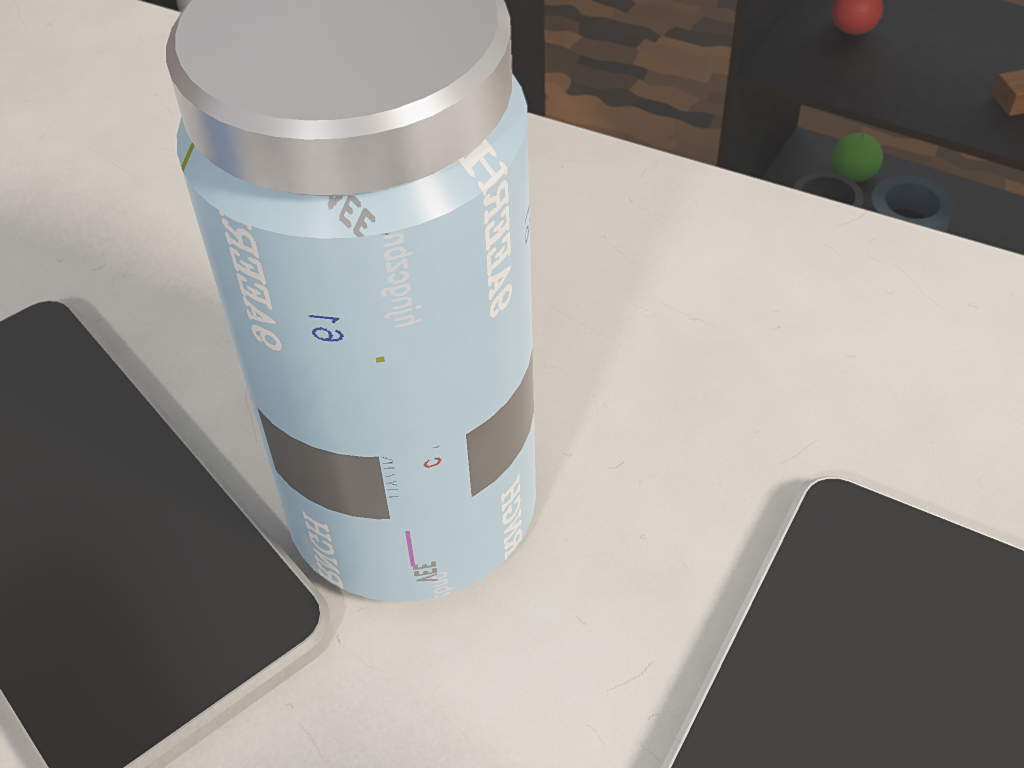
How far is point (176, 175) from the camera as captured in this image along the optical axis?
0.396 meters

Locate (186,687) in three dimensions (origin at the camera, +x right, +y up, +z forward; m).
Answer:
(-0.072, -0.067, 0.268)

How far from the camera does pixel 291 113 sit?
18.6 centimetres

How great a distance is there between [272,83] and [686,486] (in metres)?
0.162

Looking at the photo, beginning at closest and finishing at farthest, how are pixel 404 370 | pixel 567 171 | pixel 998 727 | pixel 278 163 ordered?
pixel 278 163, pixel 404 370, pixel 998 727, pixel 567 171

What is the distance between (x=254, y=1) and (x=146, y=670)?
149 mm

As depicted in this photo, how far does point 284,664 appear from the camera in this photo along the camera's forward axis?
0.273 metres

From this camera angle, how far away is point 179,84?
0.194m

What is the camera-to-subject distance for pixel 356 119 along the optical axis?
185mm

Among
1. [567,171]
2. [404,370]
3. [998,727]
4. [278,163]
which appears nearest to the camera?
[278,163]

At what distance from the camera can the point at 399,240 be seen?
0.199 metres

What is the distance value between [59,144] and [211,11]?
0.748ft

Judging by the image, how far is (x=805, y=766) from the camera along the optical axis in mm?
253

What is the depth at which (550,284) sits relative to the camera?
1.177 feet

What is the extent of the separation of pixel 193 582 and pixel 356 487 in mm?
61

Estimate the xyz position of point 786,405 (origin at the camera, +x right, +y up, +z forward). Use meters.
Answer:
(0.074, -0.006, 0.326)

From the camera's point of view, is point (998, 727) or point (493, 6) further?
point (998, 727)

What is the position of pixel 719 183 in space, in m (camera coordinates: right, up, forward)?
(0.066, 0.064, 0.386)

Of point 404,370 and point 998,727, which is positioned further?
point 998,727

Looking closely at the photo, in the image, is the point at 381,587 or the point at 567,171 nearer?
the point at 381,587

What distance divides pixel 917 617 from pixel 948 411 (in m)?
0.071

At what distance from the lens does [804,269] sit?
0.360 meters

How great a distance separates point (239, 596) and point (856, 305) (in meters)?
0.190
